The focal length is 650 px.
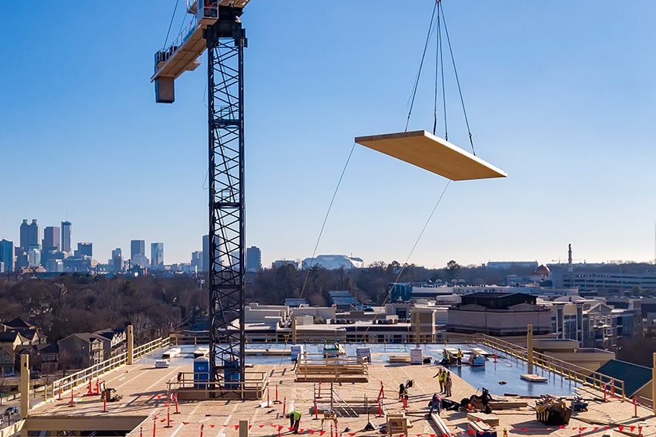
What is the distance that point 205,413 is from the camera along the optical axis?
2883 cm

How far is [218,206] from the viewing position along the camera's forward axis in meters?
39.4

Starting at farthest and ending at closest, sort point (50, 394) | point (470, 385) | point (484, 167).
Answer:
point (470, 385), point (50, 394), point (484, 167)

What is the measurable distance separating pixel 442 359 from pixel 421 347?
930 cm

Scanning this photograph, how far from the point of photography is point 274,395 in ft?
109

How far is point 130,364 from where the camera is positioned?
44972mm

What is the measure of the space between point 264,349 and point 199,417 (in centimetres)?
2617

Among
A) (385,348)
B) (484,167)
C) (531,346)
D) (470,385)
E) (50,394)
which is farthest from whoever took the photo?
(385,348)

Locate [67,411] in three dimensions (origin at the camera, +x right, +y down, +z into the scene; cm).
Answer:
(-1185, 881, 2808)

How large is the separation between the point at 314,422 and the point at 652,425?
13.5 meters

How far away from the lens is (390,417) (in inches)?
972

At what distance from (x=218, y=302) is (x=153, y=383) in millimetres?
6364

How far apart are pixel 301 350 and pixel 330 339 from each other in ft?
34.5

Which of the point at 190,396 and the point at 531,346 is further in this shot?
the point at 531,346

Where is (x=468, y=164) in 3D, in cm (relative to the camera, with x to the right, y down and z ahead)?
(517, -199, 2512)

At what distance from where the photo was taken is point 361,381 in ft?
121

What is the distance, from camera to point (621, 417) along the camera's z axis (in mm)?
29019

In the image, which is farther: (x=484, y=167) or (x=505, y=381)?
(x=505, y=381)

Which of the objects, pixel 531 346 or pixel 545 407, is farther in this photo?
pixel 531 346

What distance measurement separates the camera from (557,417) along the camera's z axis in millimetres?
27077

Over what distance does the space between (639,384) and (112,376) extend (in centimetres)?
3739

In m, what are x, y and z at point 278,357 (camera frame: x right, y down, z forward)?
(-3.93, 10.89, 50.07)

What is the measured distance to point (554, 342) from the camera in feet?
229
